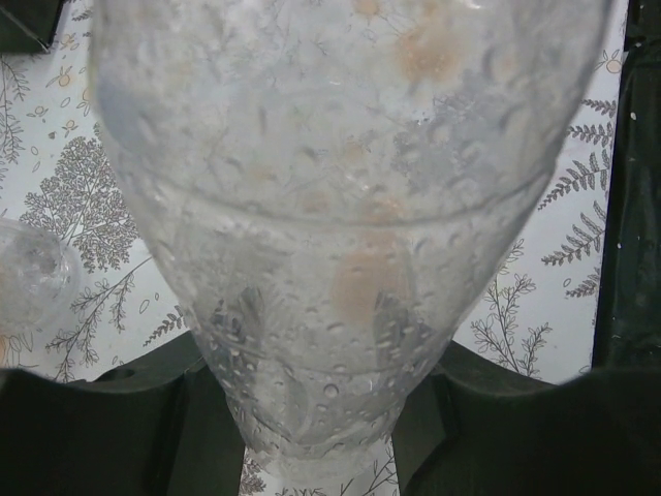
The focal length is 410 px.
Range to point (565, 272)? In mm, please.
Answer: 207 millimeters
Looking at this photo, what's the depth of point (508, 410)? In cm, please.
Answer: 5.1 centimeters
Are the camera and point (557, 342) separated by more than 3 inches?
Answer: yes
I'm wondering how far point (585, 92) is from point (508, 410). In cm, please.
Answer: 24.3 centimeters
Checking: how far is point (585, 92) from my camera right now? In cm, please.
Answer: 22.7 centimeters
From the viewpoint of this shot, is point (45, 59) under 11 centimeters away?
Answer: no
